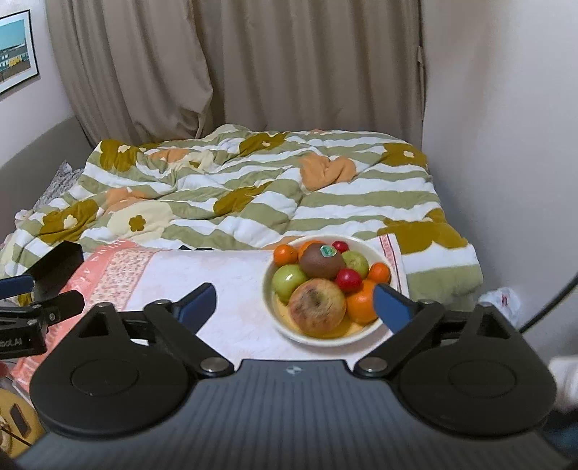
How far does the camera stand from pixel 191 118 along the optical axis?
1.366 m

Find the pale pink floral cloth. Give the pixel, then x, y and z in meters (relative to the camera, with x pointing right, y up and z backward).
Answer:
[231, 286], at (-0.100, -0.105, -0.428)

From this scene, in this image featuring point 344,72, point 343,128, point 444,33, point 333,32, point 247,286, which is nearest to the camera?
point 247,286

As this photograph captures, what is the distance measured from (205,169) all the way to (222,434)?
119.5 cm

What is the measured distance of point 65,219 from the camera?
869 millimetres

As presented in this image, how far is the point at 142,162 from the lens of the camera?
108.3 centimetres

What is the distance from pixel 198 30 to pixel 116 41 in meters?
0.504

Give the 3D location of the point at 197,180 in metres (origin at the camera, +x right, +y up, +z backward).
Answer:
(-0.376, 0.166, -1.012)

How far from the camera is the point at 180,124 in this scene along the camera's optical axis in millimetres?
1389

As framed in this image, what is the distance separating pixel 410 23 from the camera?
0.941m

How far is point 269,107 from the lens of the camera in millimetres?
1417

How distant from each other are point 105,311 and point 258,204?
0.750m

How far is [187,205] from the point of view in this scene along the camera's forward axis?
2.978 feet

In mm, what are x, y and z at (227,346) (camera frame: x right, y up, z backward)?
(-92, -176, -344)

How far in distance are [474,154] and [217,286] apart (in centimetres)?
91.1

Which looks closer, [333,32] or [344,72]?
[333,32]

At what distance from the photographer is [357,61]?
1174 mm

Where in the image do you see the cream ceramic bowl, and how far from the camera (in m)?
(365, 327), 0.336 m

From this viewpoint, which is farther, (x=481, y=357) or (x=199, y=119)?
(x=199, y=119)
